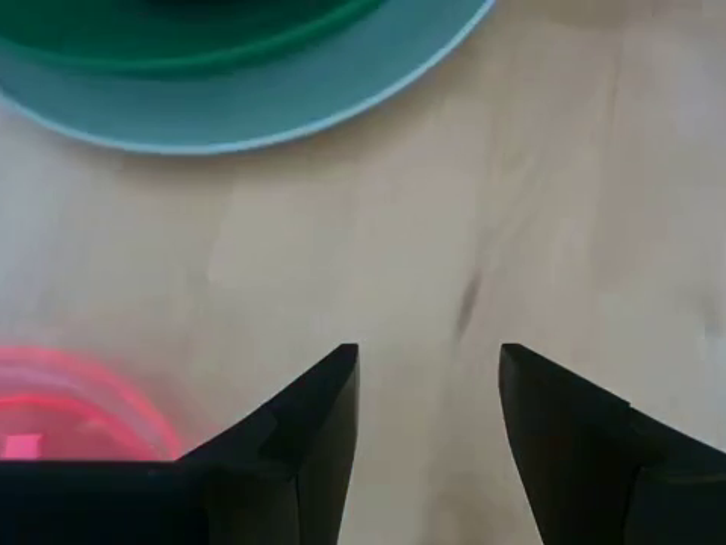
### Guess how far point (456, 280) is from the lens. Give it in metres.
0.186 metres.

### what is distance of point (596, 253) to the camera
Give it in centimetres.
18.6 centimetres.

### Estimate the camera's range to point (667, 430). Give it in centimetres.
6.6 centimetres.

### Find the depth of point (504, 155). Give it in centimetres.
19.6 centimetres.

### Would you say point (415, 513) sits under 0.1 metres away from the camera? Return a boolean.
False

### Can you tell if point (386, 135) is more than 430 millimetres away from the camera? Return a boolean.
False

